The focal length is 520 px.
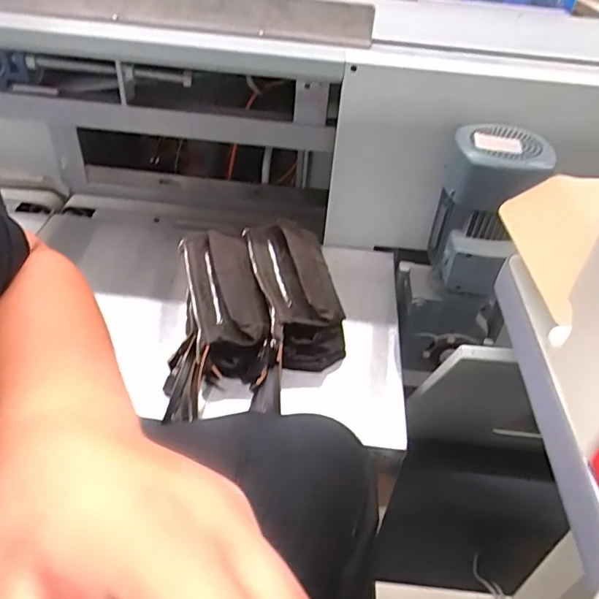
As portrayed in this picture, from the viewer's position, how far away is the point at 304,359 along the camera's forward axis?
771 mm

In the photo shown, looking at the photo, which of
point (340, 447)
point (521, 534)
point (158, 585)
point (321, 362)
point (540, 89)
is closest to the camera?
point (158, 585)

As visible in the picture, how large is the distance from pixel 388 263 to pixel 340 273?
0.103 m

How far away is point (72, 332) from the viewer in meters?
0.300

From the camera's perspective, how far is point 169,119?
0.991 metres

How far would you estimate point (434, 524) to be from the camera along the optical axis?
1.199 metres

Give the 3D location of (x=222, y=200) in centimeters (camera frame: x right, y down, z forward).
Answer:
(-22.4, -28.8, 151.1)

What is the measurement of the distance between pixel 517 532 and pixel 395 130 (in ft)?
2.897

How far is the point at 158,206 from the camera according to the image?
1.541 meters

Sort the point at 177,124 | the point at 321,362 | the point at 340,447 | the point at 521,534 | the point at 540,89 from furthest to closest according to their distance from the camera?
1. the point at 521,534
2. the point at 177,124
3. the point at 540,89
4. the point at 321,362
5. the point at 340,447

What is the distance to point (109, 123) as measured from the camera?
1028 mm

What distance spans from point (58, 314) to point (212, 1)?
2.569ft

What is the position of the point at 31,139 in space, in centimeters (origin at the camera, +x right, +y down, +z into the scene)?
(-74.7, -44.6, 145.0)

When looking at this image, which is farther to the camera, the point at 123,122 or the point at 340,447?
the point at 123,122

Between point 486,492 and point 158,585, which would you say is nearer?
point 158,585

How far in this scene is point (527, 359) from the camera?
0.640 meters

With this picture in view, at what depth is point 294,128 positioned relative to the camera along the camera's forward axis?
946mm

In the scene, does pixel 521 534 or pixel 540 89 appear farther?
pixel 521 534

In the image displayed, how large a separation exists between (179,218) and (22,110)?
57.3cm

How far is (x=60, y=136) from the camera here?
4.645 feet

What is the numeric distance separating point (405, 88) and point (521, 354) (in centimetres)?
46.8

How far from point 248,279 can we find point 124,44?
1.437ft

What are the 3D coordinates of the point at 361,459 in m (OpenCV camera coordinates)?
(0.067, 0.174, 0.564)
